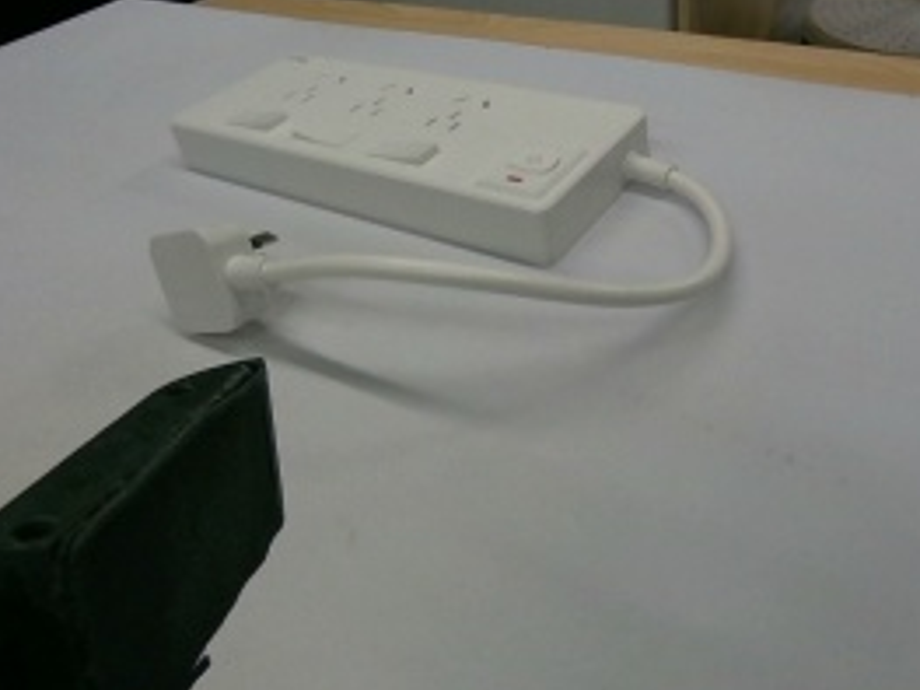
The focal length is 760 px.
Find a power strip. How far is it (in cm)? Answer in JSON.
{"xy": [473, 162], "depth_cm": 29.5}
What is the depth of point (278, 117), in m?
0.343
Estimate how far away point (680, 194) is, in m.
0.310
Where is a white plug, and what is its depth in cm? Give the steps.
Pixel: (208, 257)
Edges: (211, 229), (211, 330)
Size in the image = 330 − 229 = 101 px
Real size ≈ 3.5 cm
Depth = focal length × real size / size in the image = 760 × 3.5 / 101 = 26.3 cm
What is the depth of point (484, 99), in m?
0.341
